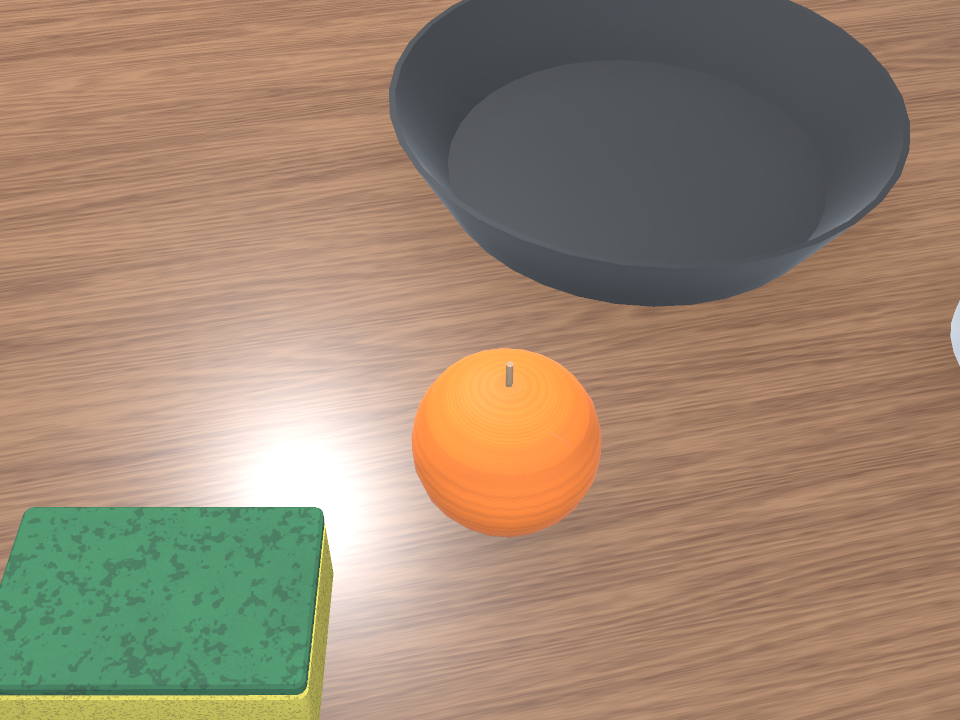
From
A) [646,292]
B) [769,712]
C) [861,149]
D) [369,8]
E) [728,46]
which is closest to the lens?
[769,712]

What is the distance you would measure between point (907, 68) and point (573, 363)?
29.9 cm

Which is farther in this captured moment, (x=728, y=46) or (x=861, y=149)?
(x=728, y=46)

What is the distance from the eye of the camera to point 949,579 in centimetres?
38.9

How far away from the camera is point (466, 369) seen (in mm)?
376

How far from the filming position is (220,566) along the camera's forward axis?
344 millimetres

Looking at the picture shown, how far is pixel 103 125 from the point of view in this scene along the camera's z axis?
1.856 ft

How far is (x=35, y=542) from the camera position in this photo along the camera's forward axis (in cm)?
34.9

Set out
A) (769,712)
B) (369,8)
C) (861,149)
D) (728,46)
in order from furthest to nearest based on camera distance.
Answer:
(369,8)
(728,46)
(861,149)
(769,712)

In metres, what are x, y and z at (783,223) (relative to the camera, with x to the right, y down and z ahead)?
(0.142, -0.064, 0.512)

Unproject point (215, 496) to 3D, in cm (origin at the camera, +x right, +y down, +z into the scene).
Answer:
(-9.9, 5.1, 41.0)

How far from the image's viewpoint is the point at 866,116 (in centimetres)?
52.5

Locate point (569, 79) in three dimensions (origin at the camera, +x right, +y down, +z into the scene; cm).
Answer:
(4.8, -15.1, 59.1)

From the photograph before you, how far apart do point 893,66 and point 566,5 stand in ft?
0.612

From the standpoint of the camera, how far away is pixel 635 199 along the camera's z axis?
52.3 centimetres

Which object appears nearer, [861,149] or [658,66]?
[861,149]

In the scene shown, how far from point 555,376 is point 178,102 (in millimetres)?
311

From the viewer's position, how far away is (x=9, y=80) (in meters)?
0.592

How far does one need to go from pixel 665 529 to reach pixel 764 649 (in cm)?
5.5

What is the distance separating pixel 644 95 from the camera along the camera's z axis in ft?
1.908

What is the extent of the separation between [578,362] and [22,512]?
22.3cm

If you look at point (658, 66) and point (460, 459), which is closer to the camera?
point (460, 459)

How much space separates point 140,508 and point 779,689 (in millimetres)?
218
